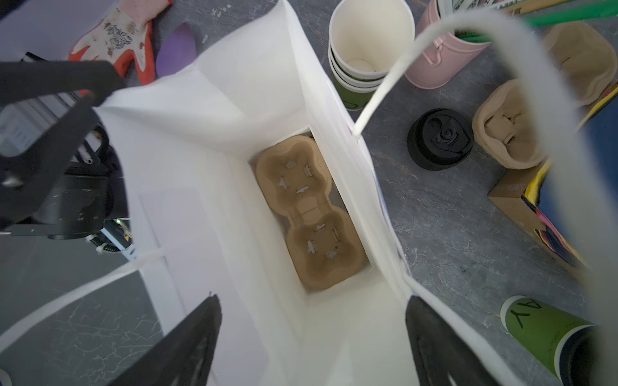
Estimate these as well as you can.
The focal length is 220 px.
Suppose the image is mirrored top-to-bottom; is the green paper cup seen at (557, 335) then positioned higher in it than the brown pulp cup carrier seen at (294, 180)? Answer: Yes.
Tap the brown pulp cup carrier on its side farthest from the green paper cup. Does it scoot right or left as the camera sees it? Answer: Right.
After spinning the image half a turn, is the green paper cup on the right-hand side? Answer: No.
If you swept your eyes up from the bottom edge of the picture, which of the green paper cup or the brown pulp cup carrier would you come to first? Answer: The green paper cup.
